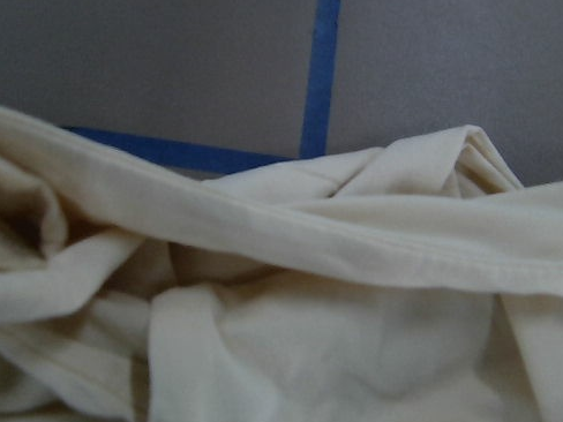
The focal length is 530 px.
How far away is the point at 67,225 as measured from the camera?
0.440 ft

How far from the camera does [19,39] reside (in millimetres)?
206

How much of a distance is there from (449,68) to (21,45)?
0.553ft

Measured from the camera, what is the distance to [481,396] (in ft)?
0.522

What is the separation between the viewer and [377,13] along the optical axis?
0.714 ft

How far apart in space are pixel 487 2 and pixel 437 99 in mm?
53

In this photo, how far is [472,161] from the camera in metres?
0.190

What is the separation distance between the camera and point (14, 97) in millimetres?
200

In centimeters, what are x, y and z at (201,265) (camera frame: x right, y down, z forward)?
(-2.1, 1.5, 14.4)

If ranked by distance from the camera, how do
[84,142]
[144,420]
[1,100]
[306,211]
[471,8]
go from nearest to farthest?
[84,142] → [144,420] → [306,211] → [1,100] → [471,8]

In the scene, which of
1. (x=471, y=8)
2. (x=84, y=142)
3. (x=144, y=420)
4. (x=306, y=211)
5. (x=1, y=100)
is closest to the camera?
(x=84, y=142)

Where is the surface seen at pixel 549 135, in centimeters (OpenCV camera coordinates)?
(10.6, -3.0, 20.8)

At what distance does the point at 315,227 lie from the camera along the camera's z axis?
0.131 meters

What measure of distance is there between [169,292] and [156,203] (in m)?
0.025

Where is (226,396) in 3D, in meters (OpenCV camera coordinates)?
(-0.013, 0.045, 0.133)

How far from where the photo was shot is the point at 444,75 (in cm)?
21.2

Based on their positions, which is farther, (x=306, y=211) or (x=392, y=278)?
(x=306, y=211)

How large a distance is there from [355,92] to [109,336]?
5.03 inches

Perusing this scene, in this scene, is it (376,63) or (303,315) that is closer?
(303,315)

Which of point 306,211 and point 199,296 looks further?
point 306,211

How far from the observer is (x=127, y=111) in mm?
201

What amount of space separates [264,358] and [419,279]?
0.146 ft

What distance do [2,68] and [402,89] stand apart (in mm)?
154
